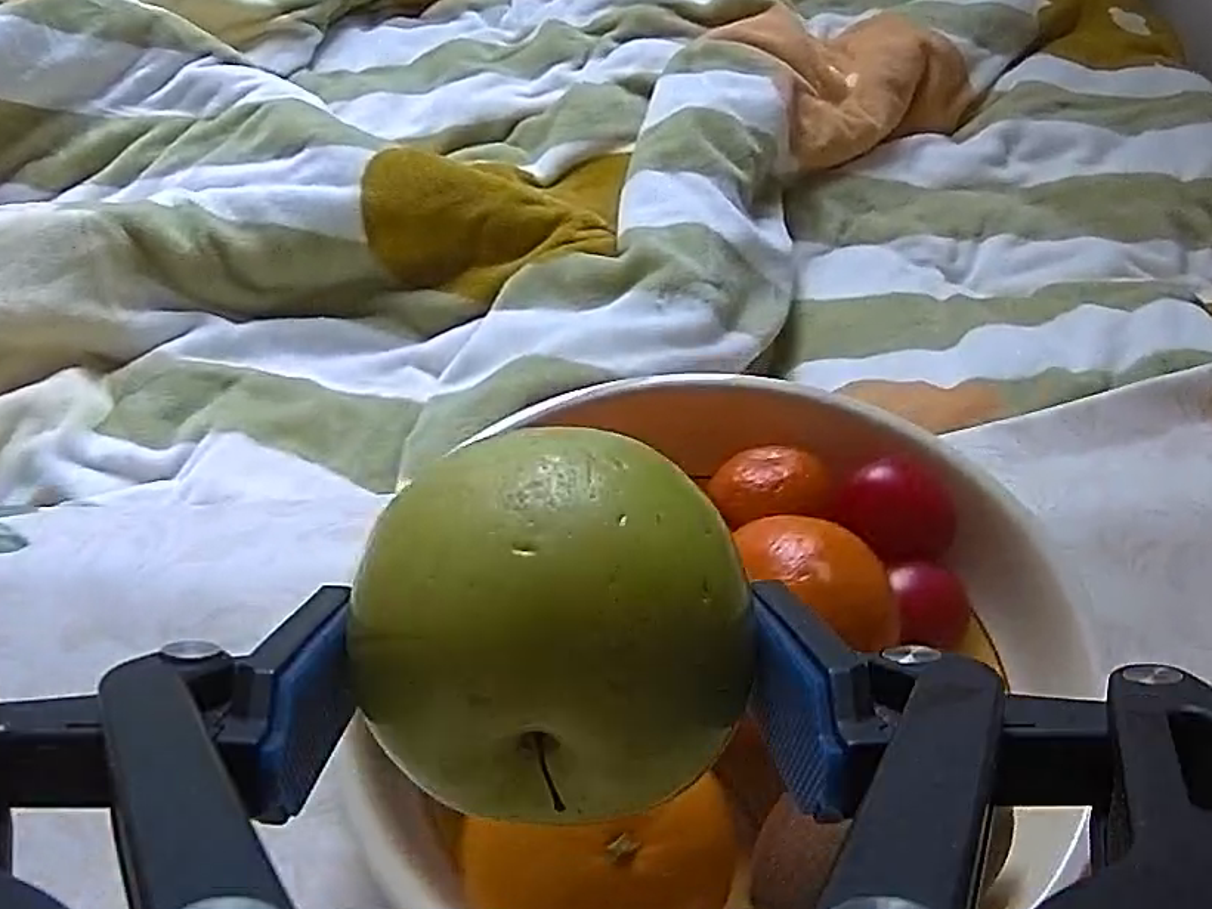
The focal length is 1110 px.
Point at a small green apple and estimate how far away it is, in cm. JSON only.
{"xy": [550, 603], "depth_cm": 11.8}
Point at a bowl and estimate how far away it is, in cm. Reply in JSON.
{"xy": [689, 417], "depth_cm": 32.5}
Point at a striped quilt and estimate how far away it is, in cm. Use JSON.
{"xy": [319, 170], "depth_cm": 70.4}
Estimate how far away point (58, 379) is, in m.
0.630
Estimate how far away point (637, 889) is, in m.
0.200
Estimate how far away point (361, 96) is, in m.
0.880
